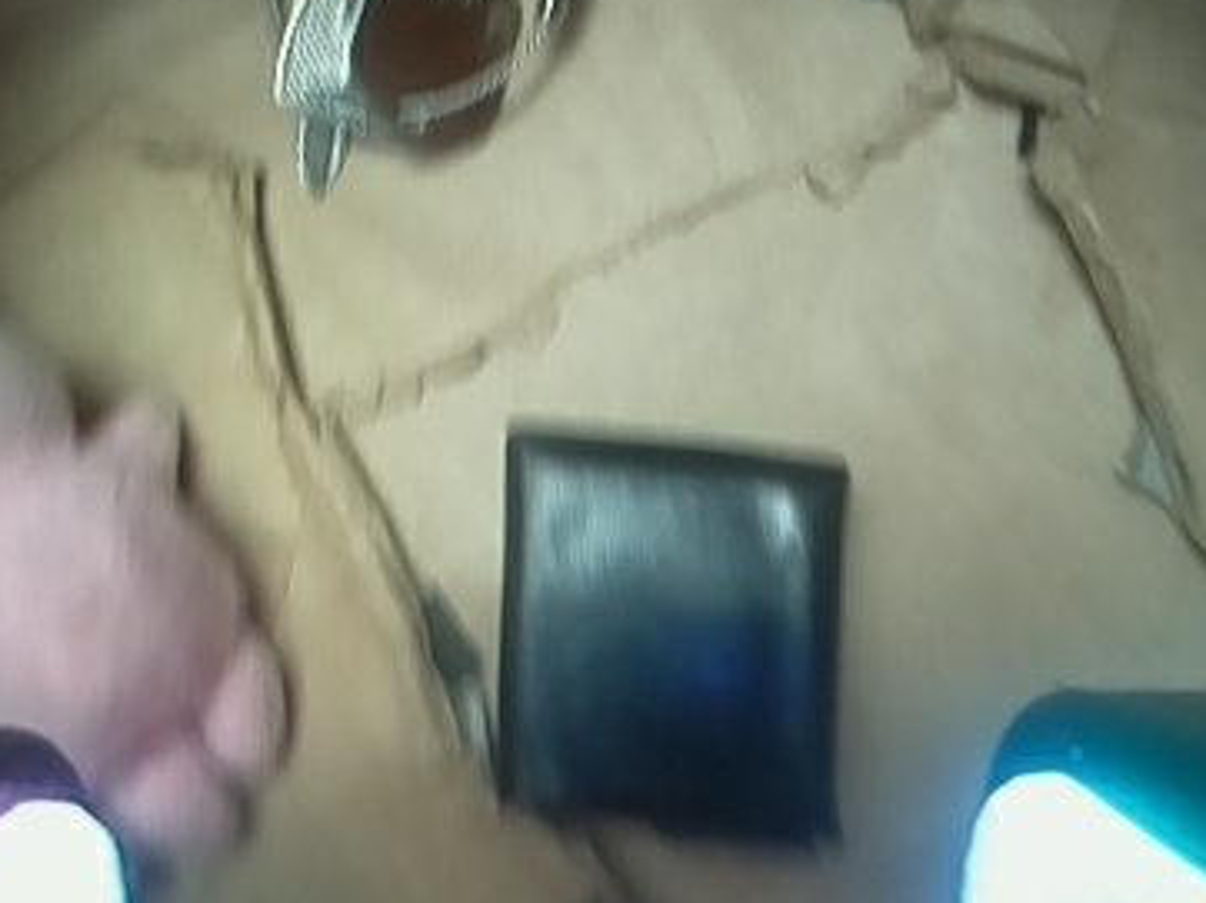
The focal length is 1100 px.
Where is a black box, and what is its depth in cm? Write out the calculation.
Position in the image: (674, 634)
Opposite edges: (664, 831), (678, 441)
Apparent size = sqrt((678 - 664)^2 + (831 - 441)^2) = 390 px
True size ≈ 4.8 cm
Depth = focal length * true size / apparent size = 1100 * 4.8 / 390 = 13.5 cm
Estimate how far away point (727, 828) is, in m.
0.134
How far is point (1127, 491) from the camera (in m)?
0.145
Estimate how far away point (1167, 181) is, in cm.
14.5
